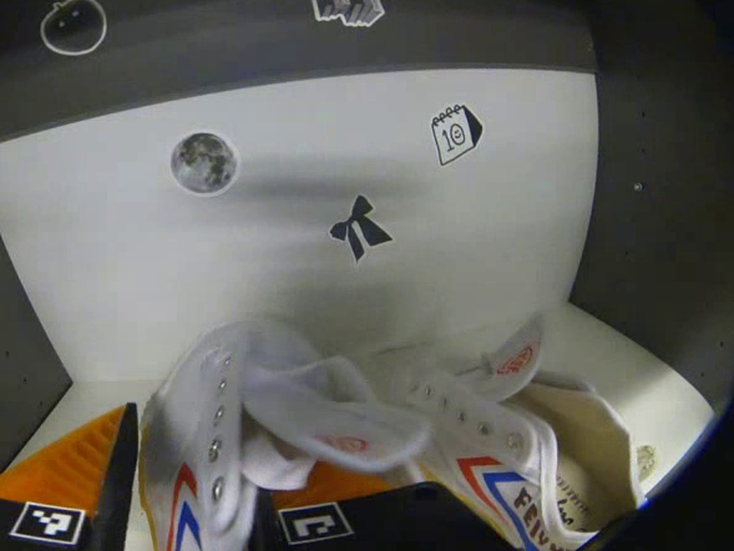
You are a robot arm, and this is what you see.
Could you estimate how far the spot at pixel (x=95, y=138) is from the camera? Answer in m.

0.172

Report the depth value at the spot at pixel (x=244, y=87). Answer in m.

0.187

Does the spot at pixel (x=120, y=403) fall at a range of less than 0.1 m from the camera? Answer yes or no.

no

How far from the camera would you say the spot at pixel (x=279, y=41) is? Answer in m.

0.178

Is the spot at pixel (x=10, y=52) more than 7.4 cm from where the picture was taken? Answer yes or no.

yes

